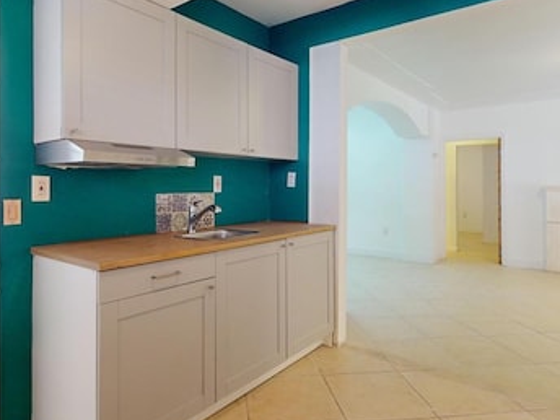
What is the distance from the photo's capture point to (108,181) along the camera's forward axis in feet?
6.80

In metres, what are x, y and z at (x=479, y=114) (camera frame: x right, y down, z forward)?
(3.08, -1.51, 6.07)

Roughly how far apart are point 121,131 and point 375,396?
1958 millimetres

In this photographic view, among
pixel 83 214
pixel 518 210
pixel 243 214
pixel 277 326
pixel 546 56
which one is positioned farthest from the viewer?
pixel 518 210

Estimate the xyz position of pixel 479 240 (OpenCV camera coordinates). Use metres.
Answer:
(4.20, 0.60, 8.47)

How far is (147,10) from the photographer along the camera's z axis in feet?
6.10

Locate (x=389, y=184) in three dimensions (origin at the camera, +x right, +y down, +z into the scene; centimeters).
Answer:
(178, -44, 640)

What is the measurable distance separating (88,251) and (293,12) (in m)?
2.23

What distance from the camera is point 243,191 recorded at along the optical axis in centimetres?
297

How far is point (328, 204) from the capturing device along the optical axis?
2.87 meters

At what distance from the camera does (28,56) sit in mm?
1694

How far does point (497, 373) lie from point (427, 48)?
8.98ft

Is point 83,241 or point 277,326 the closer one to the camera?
point 83,241

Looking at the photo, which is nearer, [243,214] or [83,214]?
[83,214]

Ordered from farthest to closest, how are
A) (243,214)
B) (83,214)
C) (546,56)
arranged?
(546,56)
(243,214)
(83,214)

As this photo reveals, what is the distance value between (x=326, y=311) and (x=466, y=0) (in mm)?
2162

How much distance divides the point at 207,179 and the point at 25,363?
1.46 m

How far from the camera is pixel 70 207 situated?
190 cm

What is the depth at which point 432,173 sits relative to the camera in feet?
19.8

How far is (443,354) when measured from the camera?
2.80m

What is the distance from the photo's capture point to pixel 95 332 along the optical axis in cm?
144

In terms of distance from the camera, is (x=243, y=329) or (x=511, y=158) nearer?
(x=243, y=329)

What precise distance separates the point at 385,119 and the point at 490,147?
4.63m
